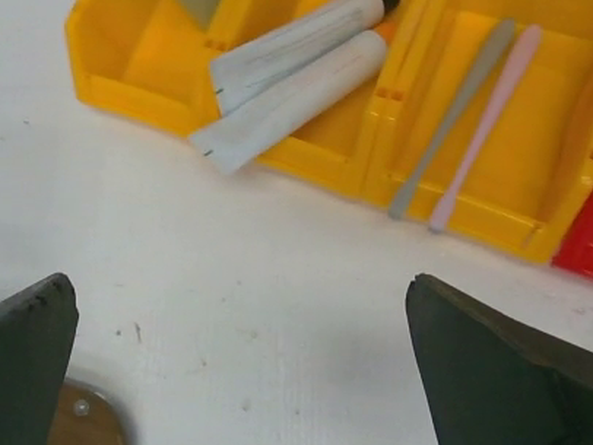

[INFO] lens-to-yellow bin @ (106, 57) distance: 44.0 centimeters.
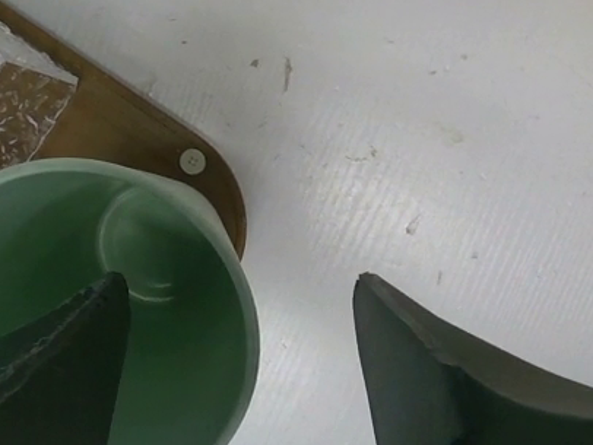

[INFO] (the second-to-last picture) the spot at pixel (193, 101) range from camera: 39.1 centimeters.
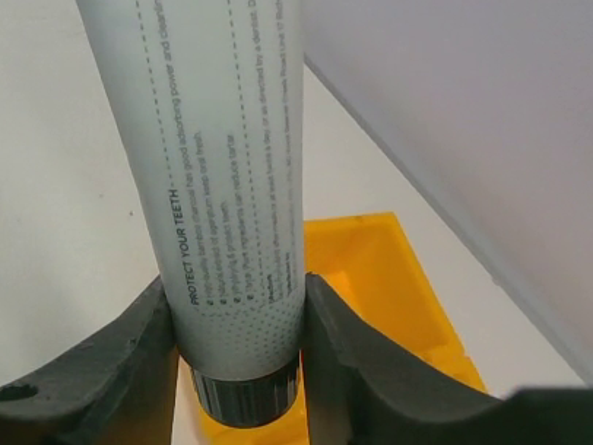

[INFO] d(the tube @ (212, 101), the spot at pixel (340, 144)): 52.3 centimeters.
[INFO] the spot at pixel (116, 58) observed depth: 8.3 centimeters.
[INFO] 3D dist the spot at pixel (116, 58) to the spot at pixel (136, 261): 36.0 centimeters.
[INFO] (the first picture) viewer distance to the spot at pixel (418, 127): 40.5 centimeters.
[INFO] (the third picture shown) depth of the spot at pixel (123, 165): 47.3 centimeters.
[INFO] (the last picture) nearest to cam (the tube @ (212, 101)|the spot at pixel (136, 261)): The tube @ (212, 101).
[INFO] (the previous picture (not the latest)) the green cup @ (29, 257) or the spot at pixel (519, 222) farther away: The spot at pixel (519, 222).
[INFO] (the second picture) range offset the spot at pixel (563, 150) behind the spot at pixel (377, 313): 16.0 centimeters.
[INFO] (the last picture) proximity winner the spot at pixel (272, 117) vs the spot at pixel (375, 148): The spot at pixel (272, 117).
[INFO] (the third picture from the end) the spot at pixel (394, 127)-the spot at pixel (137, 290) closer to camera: The spot at pixel (394, 127).
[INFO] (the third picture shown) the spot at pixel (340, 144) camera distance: 60.3 centimeters.
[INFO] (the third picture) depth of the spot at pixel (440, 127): 59.8 centimeters.
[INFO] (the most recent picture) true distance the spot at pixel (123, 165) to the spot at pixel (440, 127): 32.3 centimeters.
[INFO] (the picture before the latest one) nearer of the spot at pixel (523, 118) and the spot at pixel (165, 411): The spot at pixel (165, 411).
